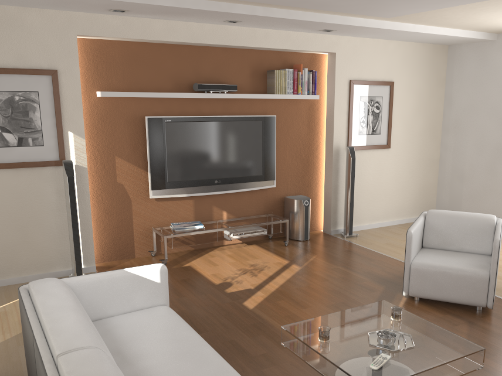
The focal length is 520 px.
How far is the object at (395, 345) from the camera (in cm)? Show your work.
Endpoints: (367, 335), (414, 345)
Physical size ~ 29.6 cm
Apparent size = sqrt((414 - 367)**2 + (345 - 335)**2) = 48 px
Depth = focal length * physical size / apparent size = 520 * 29.6 / 48 = 320.7 cm
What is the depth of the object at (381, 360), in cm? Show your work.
Endpoints: (371, 369), (387, 354)
Physical size ~ 12.2 cm
Apparent size = sqrt((387 - 371)**2 + (369 - 354)**2) = 22 px
Depth = focal length * physical size / apparent size = 520 * 12.2 / 22 = 288.4 cm
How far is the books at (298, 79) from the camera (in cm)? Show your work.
Endpoints: (298, 64), (298, 94)
Physical size ~ 36.3 cm
Apparent size = 94 - 64 = 30 px
Depth = focal length * physical size / apparent size = 520 * 36.3 / 30 = 629.2 cm
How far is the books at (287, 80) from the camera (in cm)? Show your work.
Endpoints: (286, 68), (285, 94)
Physical size ~ 30.5 cm
Apparent size = sqrt((286 - 285)**2 + (94 - 68)**2) = 26 px
Depth = focal length * physical size / apparent size = 520 * 30.5 / 26 = 610.0 cm
